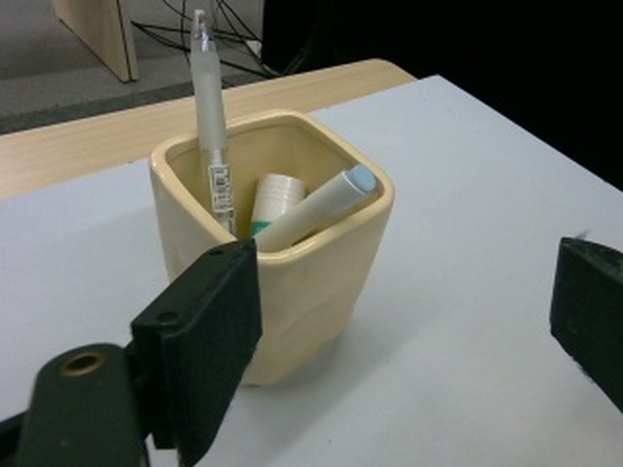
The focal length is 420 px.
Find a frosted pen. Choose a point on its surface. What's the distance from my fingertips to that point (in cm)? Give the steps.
Where the fingertips would meet: pixel (409, 261), depth: about 11.4 cm
Frosted pen: pixel (351, 183), depth: about 15.1 cm
Forward = object depth - fingertip depth = 15.1 - 11.4 = 3.7 cm
Right of the fingertips: about -1.7 cm
Down from the fingertips: about -2.5 cm
Total distance = sqrt(forward^2 + right^2 + down^2) = sqrt(3.7^2 + (-1.7)^2 + (-2.5)^2) = 4.8 cm
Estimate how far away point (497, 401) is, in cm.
25.6
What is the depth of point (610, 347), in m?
0.082
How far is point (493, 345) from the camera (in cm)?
28.4
